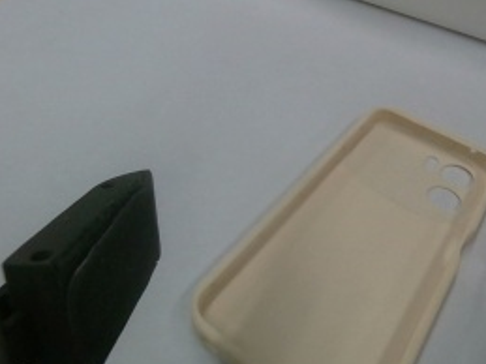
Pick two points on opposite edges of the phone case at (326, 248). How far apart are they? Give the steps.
Physical size ≈ 8.7 cm
Opposite edges: (263, 219), (443, 303)
Size in pixels = √((443 − 263)² + (303 − 219)²) = 199 px
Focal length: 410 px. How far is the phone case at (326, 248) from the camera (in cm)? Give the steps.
Depth = focal length × physical size / size in pixels = 410 × 8.7 / 199 = 17.9 cm
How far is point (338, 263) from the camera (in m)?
0.18
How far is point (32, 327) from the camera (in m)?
0.06
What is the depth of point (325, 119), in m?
0.26
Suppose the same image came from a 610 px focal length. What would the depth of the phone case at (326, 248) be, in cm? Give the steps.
Depth = focal length × physical size / size in pixels = 610 × 8.7 / 199 = 26.7 cm
